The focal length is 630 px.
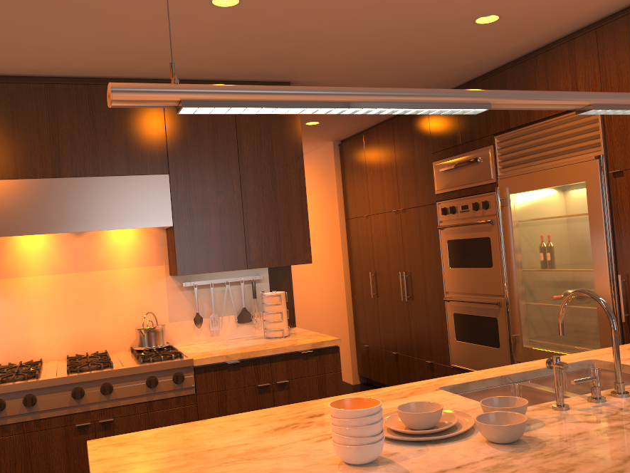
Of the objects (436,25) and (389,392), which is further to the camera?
(436,25)

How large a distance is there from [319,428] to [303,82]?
2835 mm

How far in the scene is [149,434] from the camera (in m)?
2.05

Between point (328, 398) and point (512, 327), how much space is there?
2296 mm

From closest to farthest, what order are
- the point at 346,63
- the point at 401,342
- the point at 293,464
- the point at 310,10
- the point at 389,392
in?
the point at 293,464, the point at 389,392, the point at 310,10, the point at 346,63, the point at 401,342

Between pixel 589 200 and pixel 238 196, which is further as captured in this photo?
pixel 238 196

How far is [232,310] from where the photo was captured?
427 cm

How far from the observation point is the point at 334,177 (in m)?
6.74

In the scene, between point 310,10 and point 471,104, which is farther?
point 310,10

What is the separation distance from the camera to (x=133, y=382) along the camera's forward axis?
11.1ft

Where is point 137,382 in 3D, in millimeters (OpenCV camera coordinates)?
(-955, 781, 3392)

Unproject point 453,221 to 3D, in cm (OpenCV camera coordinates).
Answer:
(106, -11, 482)

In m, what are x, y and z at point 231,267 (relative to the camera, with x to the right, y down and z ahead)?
(-0.53, 0.19, 3.97)

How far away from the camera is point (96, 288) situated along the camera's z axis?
396 centimetres

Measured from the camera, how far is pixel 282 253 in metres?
4.10

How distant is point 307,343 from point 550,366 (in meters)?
1.95

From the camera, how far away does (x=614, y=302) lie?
11.3 ft

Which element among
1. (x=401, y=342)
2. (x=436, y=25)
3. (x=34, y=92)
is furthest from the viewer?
(x=401, y=342)

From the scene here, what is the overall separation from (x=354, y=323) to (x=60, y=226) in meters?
3.71

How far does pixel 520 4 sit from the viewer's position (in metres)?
3.13

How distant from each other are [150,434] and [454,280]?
10.7 feet

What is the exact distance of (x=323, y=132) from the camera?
615 centimetres

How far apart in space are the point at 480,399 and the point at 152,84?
67.1 inches
